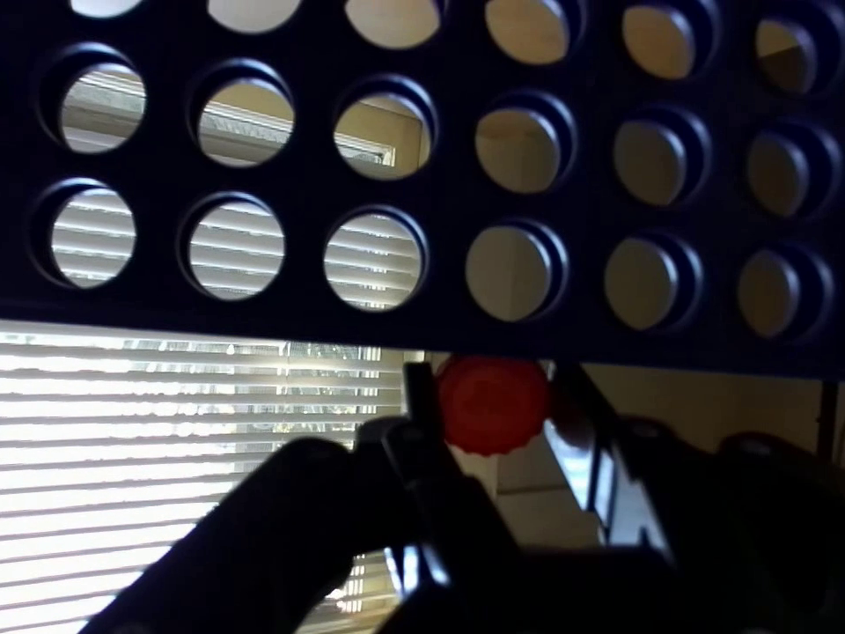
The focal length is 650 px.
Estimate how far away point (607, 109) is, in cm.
15.5
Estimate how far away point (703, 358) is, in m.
0.160
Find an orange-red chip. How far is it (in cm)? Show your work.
Pixel: (492, 406)
Opposite edges: (493, 357), (493, 454)
Apparent span = 454 − 357 = 97 px
True span ≈ 2.3 cm
Distance from the camera = focal length × true span ÷ apparent span = 650 × 2.3 ÷ 97 = 15.4 cm
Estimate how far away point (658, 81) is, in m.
0.155
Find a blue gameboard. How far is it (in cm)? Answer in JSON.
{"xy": [310, 187], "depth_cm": 15.2}
